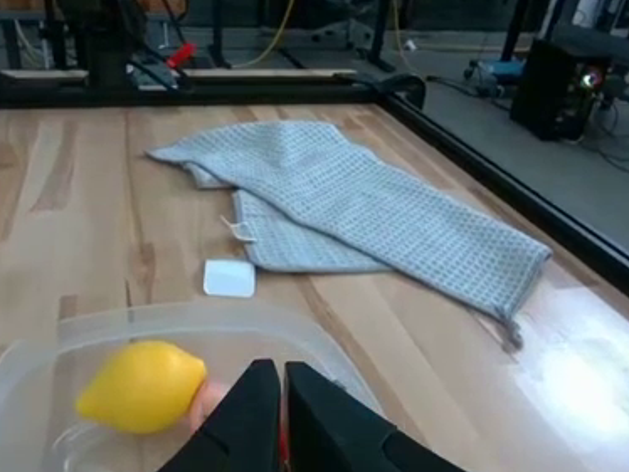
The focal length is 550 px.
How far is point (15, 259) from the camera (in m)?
0.405
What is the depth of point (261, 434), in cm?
7.4
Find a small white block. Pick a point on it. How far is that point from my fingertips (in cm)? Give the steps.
Where the fingertips would meet: at (292, 383), depth ≈ 10.9 cm
Small white block: at (227, 274), depth ≈ 39.8 cm
Forward = object depth - fingertip depth = 39.8 - 10.9 = 28.9 cm
Right of the fingertips ≈ -1.9 cm
Down from the fingertips ≈ -3.0 cm
Total distance = √(forward² + right² + down²) = √(28.9² + (-1.9)² + (-3.0)²) = 29.1 cm
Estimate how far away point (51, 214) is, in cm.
46.6
